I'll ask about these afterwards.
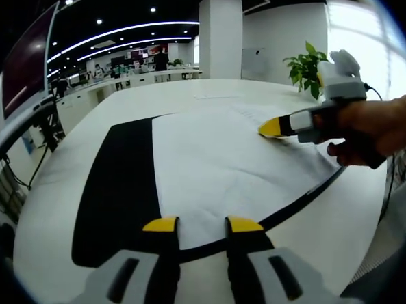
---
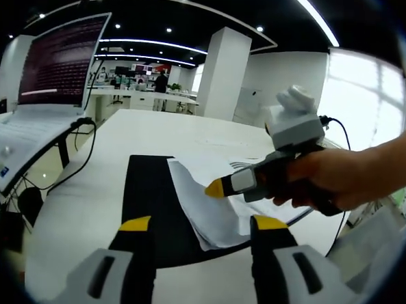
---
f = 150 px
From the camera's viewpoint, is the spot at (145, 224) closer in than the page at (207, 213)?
Yes.
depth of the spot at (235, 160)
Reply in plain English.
From where the picture was taken, the spot at (235, 160) is about 49.0 cm away.
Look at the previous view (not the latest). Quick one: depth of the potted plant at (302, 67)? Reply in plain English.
Looking through the camera, the potted plant at (302, 67) is about 58.2 cm away.
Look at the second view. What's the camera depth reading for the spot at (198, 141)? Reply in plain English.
The depth of the spot at (198, 141) is 61.3 cm.
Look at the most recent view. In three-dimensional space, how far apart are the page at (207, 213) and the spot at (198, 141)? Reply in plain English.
The distance from the page at (207, 213) to the spot at (198, 141) is 39.6 cm.
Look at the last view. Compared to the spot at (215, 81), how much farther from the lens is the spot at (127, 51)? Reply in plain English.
Along the optical axis, the spot at (127, 51) is offset behind the spot at (215, 81) by 191.5 cm.
